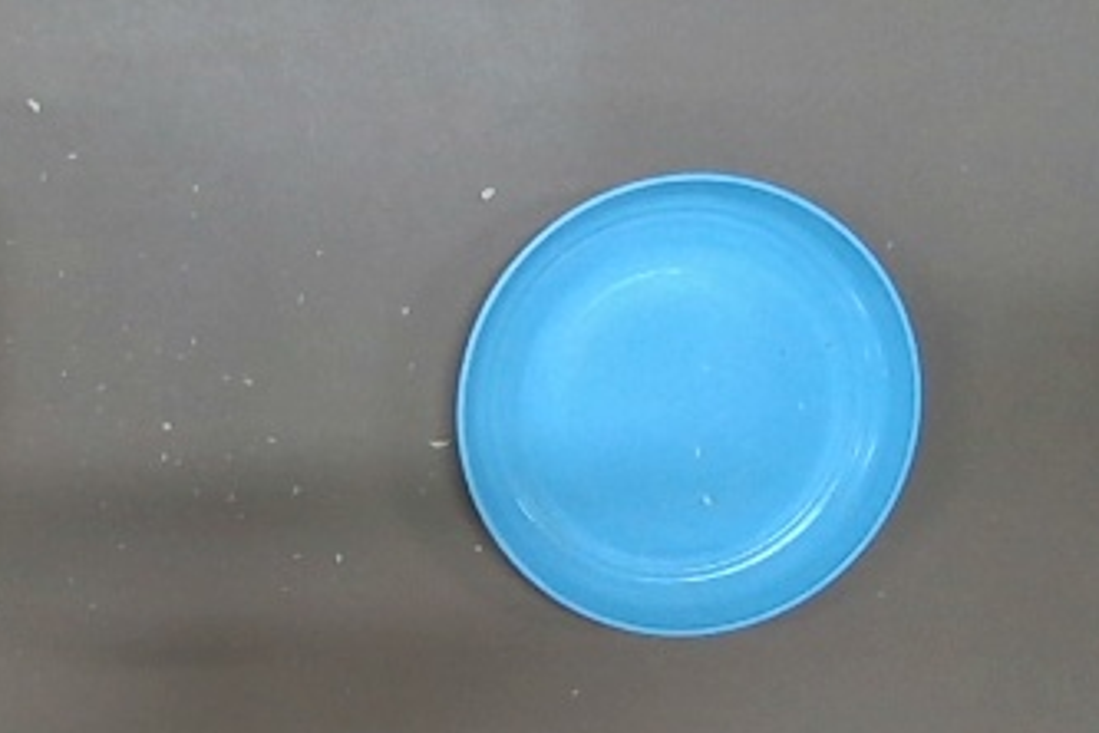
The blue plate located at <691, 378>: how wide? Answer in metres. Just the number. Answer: 0.197
